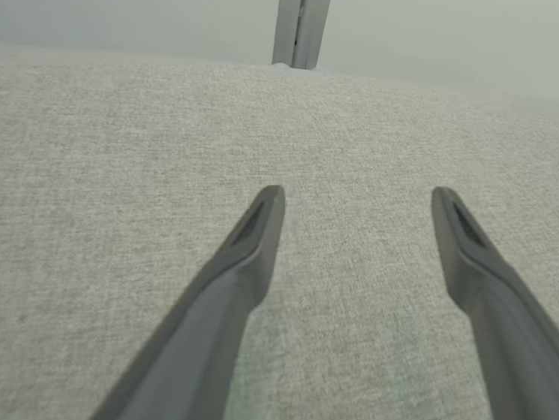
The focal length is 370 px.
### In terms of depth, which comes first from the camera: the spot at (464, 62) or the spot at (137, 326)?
the spot at (137, 326)

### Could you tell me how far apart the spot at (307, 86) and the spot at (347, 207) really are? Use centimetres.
14.1 centimeters

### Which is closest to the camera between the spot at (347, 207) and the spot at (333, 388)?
the spot at (333, 388)

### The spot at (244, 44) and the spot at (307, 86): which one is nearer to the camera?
the spot at (307, 86)

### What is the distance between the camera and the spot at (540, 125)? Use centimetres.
28.5 centimeters

